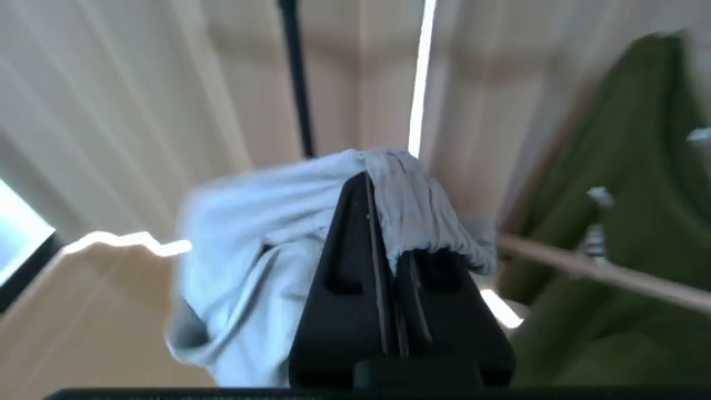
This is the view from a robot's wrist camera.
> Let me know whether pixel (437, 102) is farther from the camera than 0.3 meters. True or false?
True
